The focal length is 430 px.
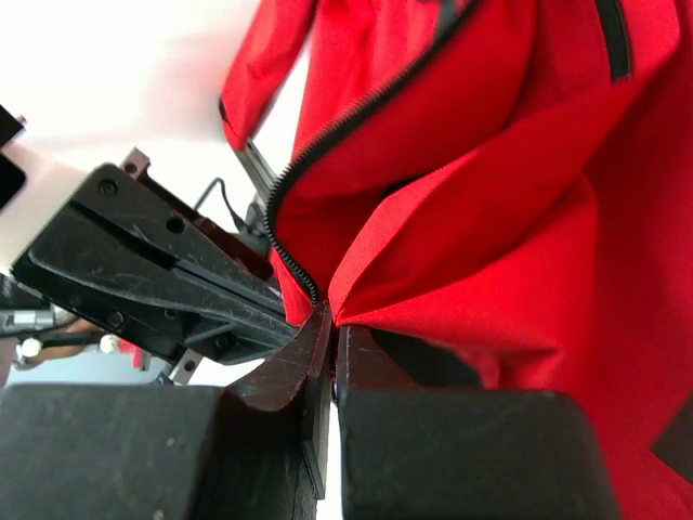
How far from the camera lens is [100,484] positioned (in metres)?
0.029

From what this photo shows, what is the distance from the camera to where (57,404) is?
1.30 inches

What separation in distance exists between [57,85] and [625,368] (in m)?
0.721

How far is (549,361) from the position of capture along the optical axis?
13.3 centimetres

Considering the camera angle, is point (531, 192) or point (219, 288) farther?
point (219, 288)

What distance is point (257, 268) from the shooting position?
23.1 cm

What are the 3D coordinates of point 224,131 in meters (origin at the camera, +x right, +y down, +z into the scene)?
(-0.202, -0.192, 0.650)

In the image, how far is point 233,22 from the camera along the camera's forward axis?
624 mm

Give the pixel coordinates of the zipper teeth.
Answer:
(271, 221)

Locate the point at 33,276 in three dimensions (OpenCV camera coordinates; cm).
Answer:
(-13.8, 0.9, 18.0)

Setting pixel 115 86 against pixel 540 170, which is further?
pixel 115 86

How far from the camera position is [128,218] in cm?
18.5

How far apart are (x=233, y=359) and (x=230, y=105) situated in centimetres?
49.3

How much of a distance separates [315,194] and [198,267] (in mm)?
63

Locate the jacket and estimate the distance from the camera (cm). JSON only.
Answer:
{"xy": [476, 163], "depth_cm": 13.8}

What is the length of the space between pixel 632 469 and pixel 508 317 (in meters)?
0.069

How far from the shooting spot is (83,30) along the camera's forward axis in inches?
22.03

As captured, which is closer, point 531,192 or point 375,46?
point 531,192

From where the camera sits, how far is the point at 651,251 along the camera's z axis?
155 mm
